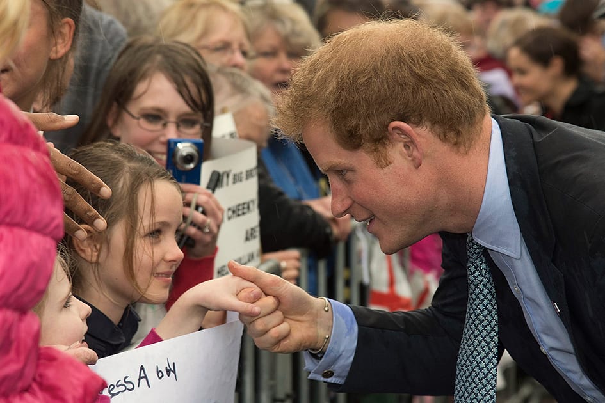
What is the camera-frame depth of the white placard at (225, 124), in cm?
403.5
